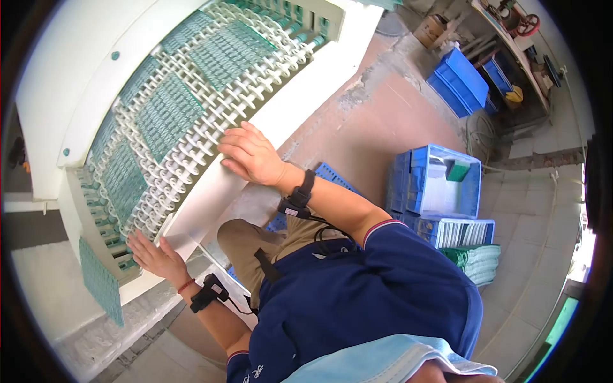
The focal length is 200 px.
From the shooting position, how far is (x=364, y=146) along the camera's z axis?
1.260 m

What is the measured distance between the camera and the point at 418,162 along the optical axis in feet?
2.800

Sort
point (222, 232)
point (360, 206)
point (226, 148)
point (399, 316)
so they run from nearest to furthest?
point (399, 316), point (226, 148), point (360, 206), point (222, 232)

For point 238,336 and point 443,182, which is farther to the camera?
point 443,182

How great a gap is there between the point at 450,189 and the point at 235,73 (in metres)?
1.208

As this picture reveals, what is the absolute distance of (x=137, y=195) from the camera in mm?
319

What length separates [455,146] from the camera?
126.1cm

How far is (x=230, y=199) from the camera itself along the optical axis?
1.923ft

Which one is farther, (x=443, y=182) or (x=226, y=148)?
(x=443, y=182)

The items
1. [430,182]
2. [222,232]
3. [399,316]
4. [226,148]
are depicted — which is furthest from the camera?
[430,182]

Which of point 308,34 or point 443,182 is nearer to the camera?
point 308,34

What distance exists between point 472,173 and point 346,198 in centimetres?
107.3

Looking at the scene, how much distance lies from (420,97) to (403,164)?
2.487ft

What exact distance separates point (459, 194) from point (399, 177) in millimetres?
470

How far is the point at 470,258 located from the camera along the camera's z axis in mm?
537

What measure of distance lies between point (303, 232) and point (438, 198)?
2.694 ft

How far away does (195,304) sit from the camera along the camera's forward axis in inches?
12.86

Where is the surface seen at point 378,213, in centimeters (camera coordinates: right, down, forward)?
(14.5, 5.4, 34.9)

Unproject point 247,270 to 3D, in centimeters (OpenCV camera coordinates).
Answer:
(-16.6, 26.4, 54.6)

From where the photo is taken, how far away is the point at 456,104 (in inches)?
44.05

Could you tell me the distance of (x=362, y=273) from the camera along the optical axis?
24.9 cm

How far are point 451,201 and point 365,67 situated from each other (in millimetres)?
1134

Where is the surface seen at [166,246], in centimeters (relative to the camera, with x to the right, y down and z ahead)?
(-28.3, 12.8, 32.5)
